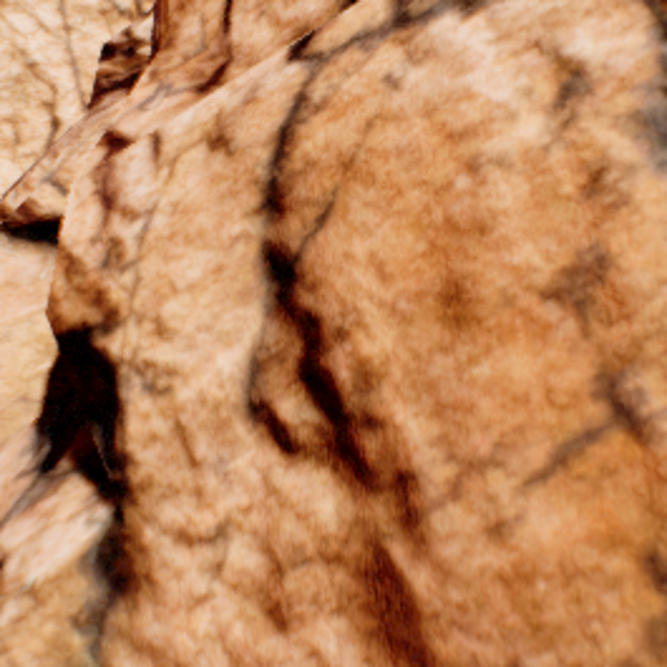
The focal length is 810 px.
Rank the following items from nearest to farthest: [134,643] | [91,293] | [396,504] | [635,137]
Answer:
[635,137]
[396,504]
[134,643]
[91,293]

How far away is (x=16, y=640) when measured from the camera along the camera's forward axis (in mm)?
5644

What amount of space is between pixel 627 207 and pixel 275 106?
260 centimetres

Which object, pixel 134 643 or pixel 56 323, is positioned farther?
pixel 56 323

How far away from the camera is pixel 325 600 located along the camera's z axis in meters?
5.00

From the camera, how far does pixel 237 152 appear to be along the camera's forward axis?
18.2 feet

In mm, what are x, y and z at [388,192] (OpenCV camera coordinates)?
(328, -847, 4684)

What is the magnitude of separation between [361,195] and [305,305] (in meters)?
0.78

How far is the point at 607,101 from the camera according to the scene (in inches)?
158

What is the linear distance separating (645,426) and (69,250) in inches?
181

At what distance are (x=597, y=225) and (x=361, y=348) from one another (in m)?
1.57

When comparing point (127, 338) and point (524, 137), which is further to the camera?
point (127, 338)

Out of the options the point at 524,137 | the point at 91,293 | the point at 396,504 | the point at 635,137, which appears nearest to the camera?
the point at 635,137

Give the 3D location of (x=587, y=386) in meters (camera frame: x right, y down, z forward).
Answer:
(1.20, 0.22, 3.92)

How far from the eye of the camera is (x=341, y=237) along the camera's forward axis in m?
4.93

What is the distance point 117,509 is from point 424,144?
3.33 metres

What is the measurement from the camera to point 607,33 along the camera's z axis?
4.08 metres

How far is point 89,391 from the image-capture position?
604 cm

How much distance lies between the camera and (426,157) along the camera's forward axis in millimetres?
4560

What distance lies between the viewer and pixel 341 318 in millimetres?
4936

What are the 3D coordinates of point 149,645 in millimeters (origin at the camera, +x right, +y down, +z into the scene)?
(-1166, 1905, 5649)

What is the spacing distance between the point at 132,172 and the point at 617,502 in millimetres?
4322

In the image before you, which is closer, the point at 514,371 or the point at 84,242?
the point at 514,371
